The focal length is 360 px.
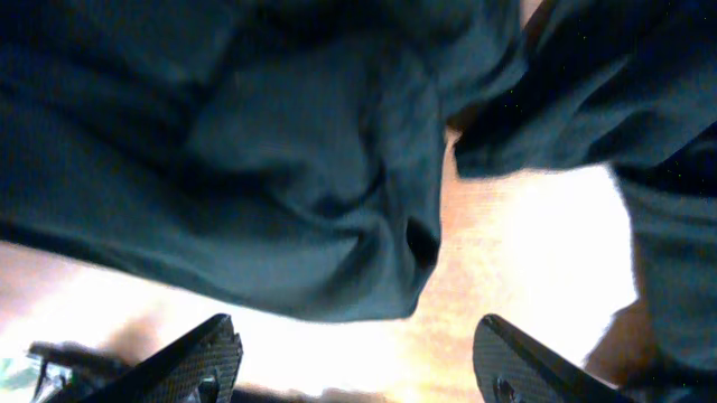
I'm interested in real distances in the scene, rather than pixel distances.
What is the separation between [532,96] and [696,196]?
0.233ft

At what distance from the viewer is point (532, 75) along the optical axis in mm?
160

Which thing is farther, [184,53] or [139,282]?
[139,282]

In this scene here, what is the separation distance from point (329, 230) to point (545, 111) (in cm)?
10.5

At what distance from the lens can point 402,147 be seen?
16.4 cm

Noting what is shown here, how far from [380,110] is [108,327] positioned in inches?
20.55

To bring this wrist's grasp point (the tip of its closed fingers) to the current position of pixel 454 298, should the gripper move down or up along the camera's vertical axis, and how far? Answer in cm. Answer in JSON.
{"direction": "down", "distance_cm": 3.1}

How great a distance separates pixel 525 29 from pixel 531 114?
39mm

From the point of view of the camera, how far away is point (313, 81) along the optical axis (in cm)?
16.2

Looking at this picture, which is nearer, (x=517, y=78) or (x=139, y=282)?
(x=517, y=78)

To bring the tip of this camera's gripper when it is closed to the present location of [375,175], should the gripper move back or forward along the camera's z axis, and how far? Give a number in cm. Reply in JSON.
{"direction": "forward", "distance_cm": 7.2}

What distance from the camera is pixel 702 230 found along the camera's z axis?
0.477 feet

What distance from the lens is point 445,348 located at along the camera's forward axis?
0.890ft

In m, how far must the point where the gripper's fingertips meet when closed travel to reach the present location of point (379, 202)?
0.082

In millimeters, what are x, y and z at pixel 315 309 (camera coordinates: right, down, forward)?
(-21, 58, 191)

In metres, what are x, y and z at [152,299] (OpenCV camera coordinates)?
(-0.226, 0.111, 0.403)

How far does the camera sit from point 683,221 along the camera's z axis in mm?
147

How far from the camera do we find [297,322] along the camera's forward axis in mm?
325

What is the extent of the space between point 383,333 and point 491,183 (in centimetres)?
15.5

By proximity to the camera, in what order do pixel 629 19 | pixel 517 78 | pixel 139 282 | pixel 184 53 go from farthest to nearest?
1. pixel 139 282
2. pixel 184 53
3. pixel 517 78
4. pixel 629 19

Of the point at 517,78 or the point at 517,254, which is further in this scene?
the point at 517,254

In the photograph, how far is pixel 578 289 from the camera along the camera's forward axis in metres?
0.209

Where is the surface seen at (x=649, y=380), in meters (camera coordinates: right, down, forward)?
(0.168, 0.103, 0.205)

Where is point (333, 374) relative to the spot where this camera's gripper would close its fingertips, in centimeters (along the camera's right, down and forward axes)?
(-2.1, 13.0, 24.8)

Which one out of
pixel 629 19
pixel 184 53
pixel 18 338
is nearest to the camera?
pixel 629 19

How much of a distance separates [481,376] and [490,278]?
0.480 ft

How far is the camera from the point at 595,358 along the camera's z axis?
0.227 meters
